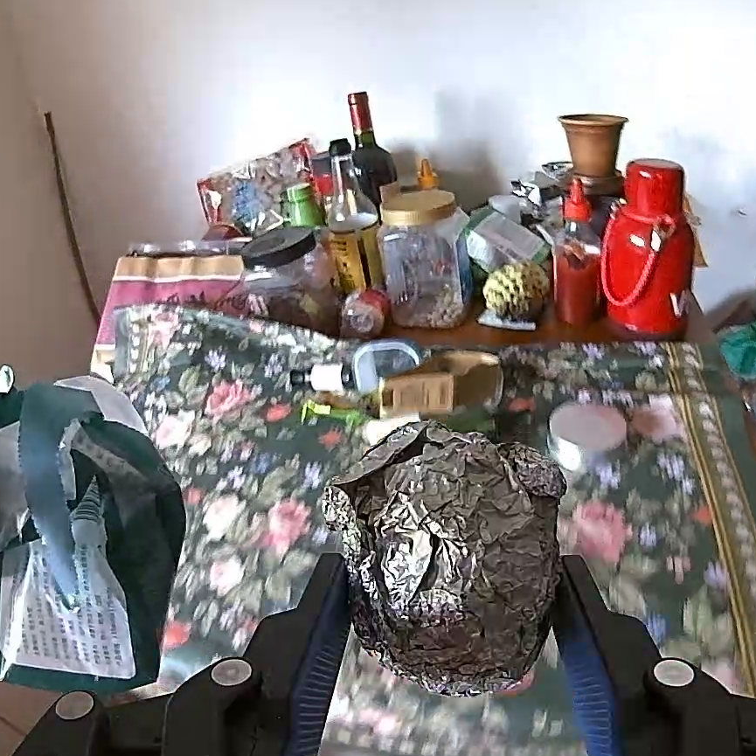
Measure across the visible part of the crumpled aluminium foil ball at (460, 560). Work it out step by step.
Actual size ≈ 4.2 cm
Opposite edges: (342, 553), (560, 567)
Apparent size = √((560 − 342)² + (567 − 553)²) = 218 px
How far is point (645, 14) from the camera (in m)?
0.581
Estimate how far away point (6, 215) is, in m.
0.745
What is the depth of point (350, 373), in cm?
57.4
